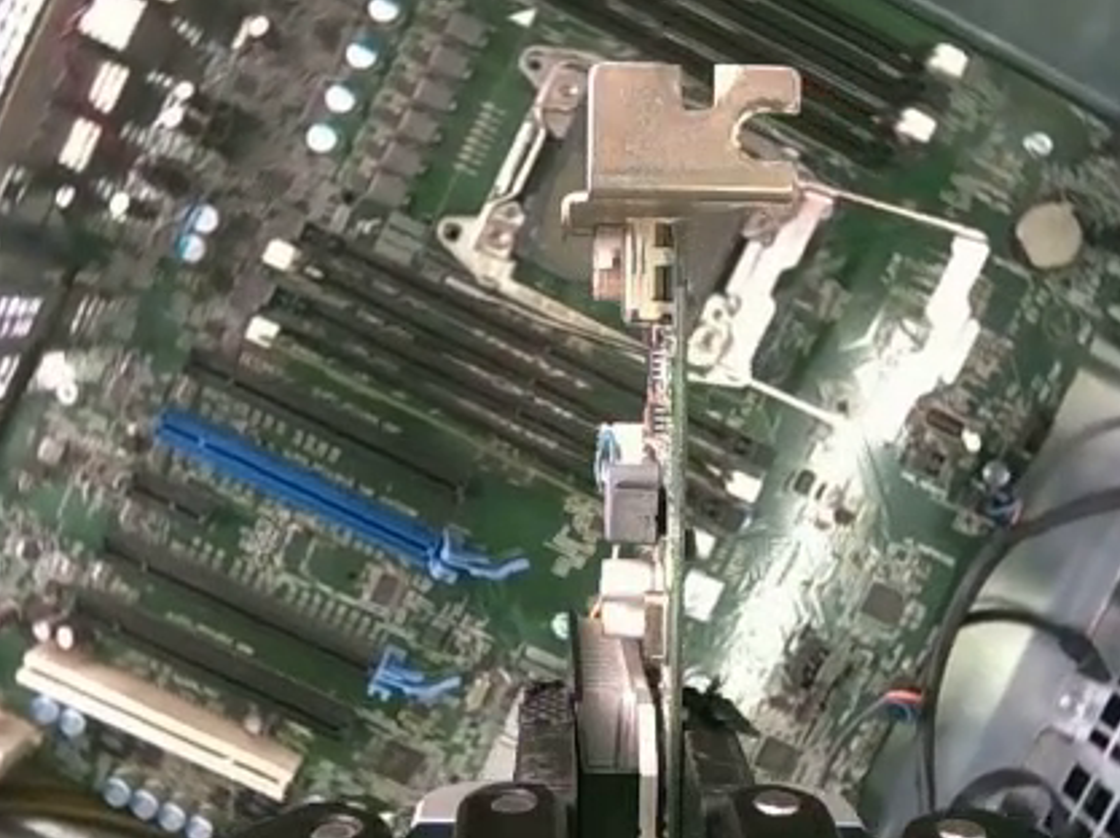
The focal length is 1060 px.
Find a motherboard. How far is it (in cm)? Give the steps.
Location: (275, 549)
Endpoints: (19, 151), (941, 606)
Span in the image = √((941 - 19)² + (606 - 151)²) = 1028 px
True span ≈ 30.1 cm
Distance = focal length · true span / span in the image = 1060 · 30.1 / 1028 = 31.0 cm
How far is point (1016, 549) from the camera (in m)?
0.339
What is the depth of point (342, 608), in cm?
32.1
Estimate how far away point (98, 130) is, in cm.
29.5
